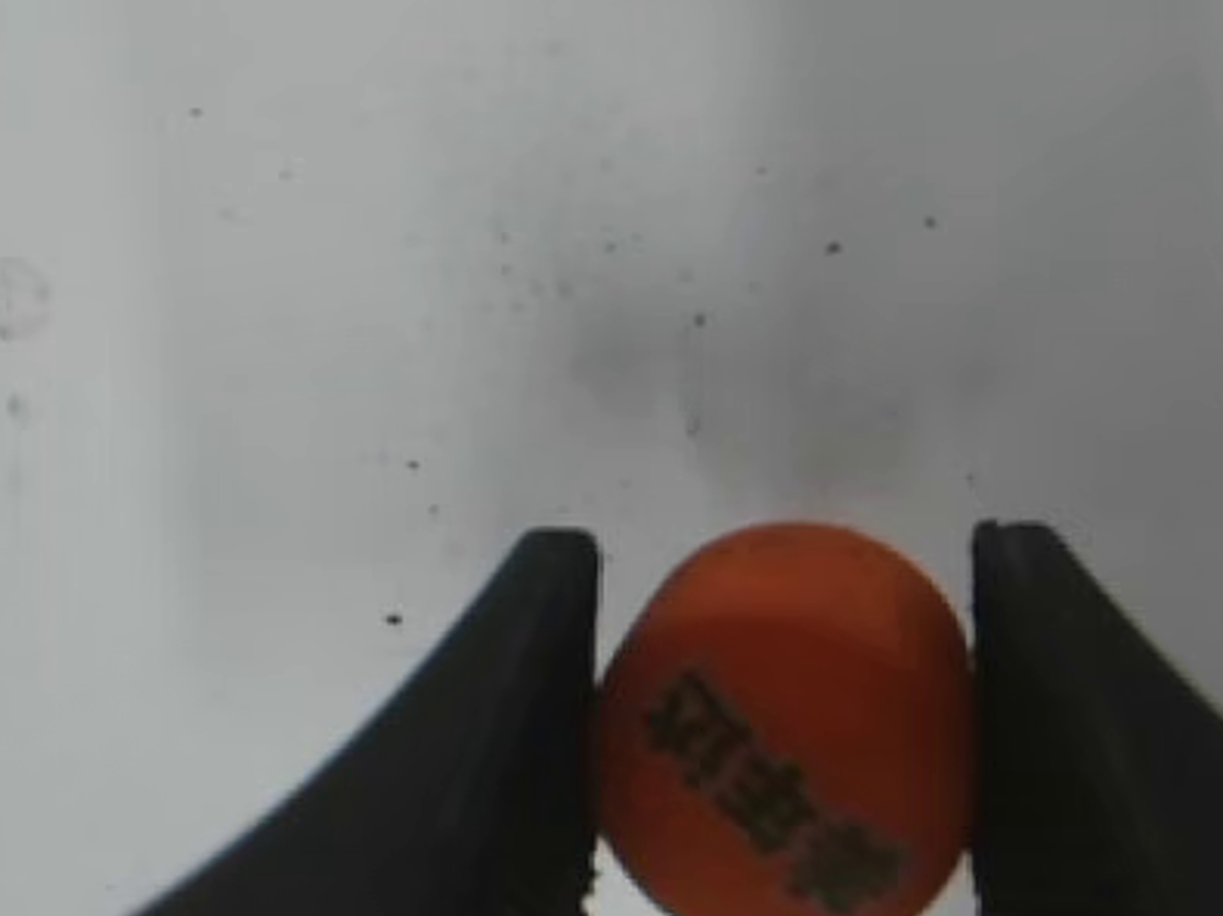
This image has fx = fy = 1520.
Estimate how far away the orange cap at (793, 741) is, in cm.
10.2
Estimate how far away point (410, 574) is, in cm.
15.6
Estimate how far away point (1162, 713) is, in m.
0.089
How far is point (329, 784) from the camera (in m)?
0.083
